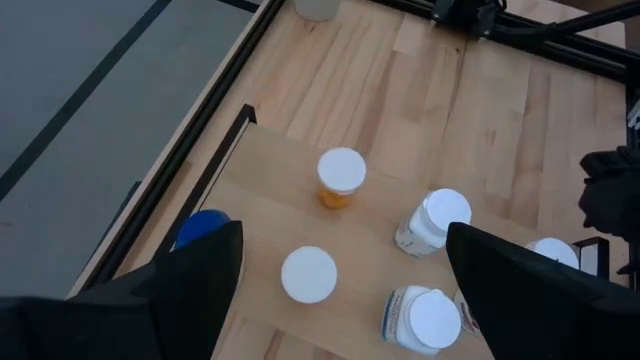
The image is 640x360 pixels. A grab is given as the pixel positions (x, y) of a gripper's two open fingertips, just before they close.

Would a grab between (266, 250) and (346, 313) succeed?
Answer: Yes

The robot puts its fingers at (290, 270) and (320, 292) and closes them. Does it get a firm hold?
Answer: No

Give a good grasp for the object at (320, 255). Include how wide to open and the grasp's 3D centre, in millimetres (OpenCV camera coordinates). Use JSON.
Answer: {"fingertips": [[273, 264], [342, 293]], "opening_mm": 66, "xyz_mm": [-13, 85, 286]}

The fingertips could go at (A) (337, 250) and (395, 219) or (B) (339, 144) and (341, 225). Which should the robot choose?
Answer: B

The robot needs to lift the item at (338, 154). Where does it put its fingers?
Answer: [[306, 171], [368, 192]]

